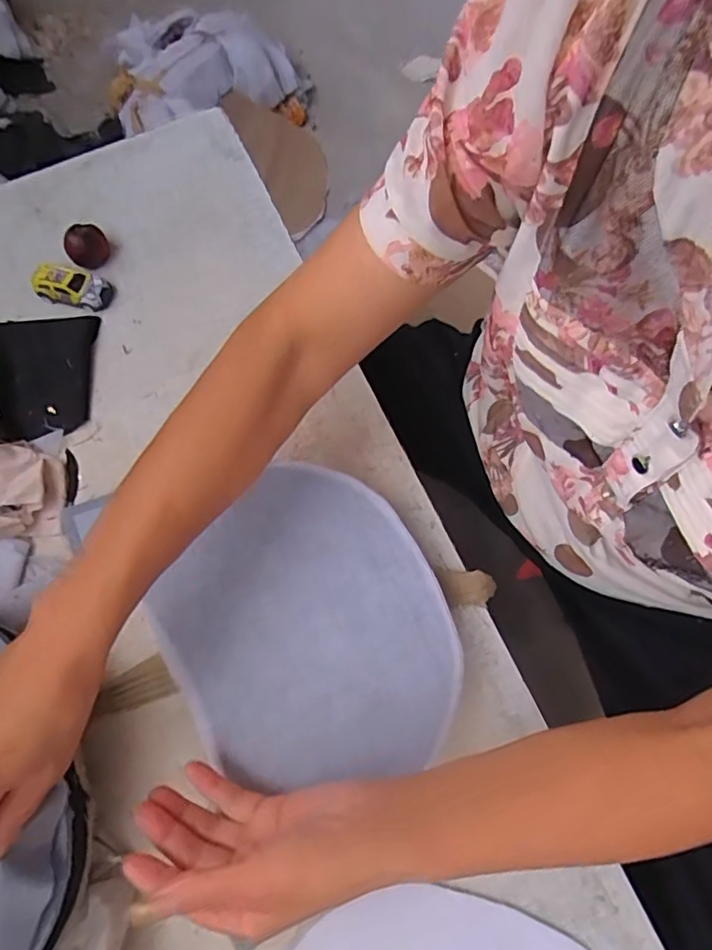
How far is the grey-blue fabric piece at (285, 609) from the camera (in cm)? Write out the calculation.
Edges: (270, 466), (415, 771)
True size: about 22.7 cm
Size in the image = sqrt((415 - 270)^2 + (771 - 466)^2) = 338 px
Focal length: about 580 px
Distance from the camera = focal length * true size / size in the image = 580 * 22.7 / 338 = 39.0 cm
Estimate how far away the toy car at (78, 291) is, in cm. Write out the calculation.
Edges: (31, 277), (114, 296)
True size: about 7.3 cm
Size in the image = sqrt((114 - 31)^2 + (296 - 277)^2) = 85 px
Distance from the camera = focal length * true size / size in the image = 580 * 7.3 / 85 = 49.8 cm
